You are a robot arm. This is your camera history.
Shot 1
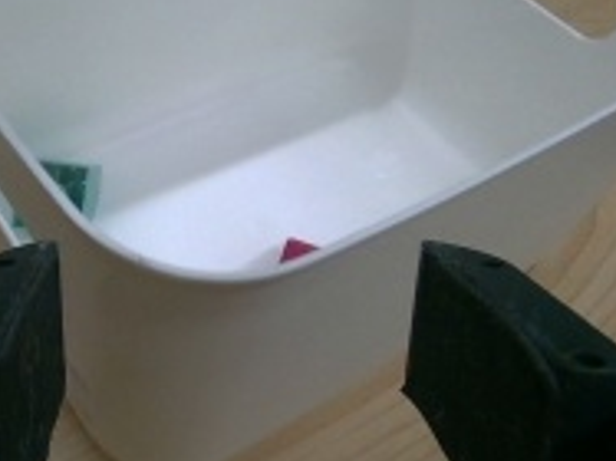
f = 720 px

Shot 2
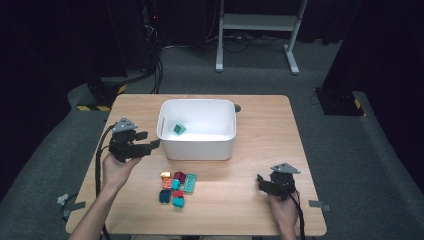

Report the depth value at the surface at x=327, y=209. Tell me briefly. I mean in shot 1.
About 35.1 cm from the camera.
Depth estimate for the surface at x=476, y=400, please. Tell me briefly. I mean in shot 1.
About 9.0 cm from the camera.
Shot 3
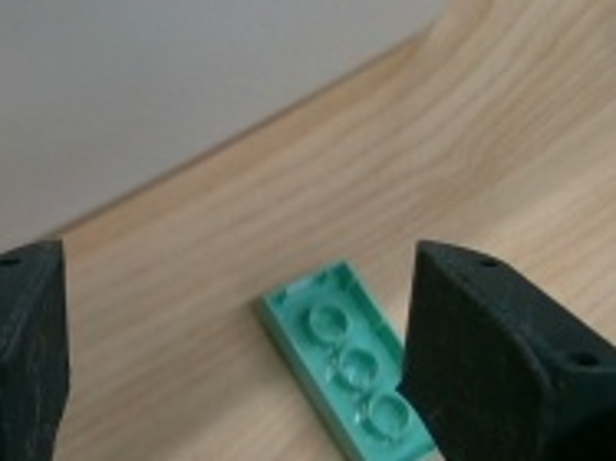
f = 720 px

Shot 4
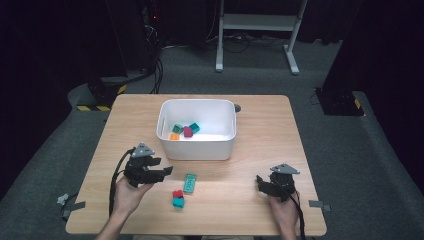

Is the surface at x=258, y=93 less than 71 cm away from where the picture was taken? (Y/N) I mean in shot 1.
Y
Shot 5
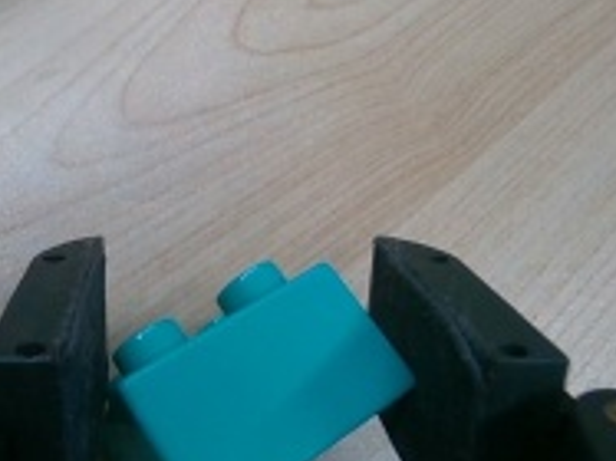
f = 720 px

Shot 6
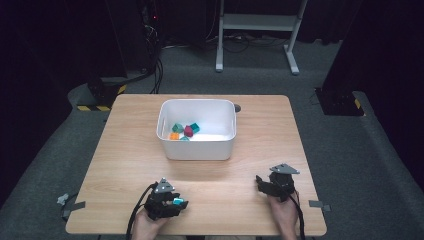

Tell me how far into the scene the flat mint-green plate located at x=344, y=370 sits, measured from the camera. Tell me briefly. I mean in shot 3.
It's 21.9 cm away.
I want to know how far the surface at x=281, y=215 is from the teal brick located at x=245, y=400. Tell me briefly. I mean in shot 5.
Looks like 6.0 cm.
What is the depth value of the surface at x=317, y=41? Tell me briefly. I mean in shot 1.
It's 39.9 cm away.
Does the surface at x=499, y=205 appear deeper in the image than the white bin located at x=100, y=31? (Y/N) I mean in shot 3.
Y
